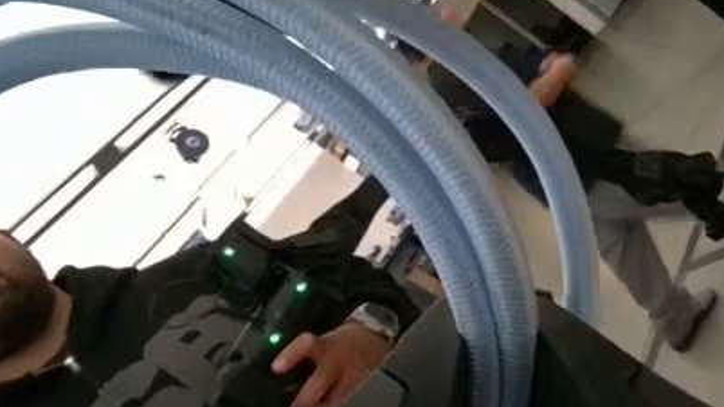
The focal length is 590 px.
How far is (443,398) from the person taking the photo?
0.212ft

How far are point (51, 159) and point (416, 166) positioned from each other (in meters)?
2.534

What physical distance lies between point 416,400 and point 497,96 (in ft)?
0.160

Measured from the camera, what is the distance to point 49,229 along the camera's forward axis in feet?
7.365

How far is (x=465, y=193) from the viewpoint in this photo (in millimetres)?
73

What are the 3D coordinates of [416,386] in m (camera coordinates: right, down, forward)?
(0.007, 0.022, 0.068)

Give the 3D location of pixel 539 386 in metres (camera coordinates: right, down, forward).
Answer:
(0.025, 0.026, 0.080)

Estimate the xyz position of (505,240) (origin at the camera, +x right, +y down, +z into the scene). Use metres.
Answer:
(0.019, 0.005, 0.075)

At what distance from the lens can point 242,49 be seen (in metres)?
0.075

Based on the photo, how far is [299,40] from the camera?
0.238ft

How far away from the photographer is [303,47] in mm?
74

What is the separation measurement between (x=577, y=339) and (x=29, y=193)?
8.133 ft

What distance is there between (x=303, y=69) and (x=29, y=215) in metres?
2.436

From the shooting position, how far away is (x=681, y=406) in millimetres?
60

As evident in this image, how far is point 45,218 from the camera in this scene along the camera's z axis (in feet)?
7.311

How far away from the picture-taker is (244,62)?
0.076 metres
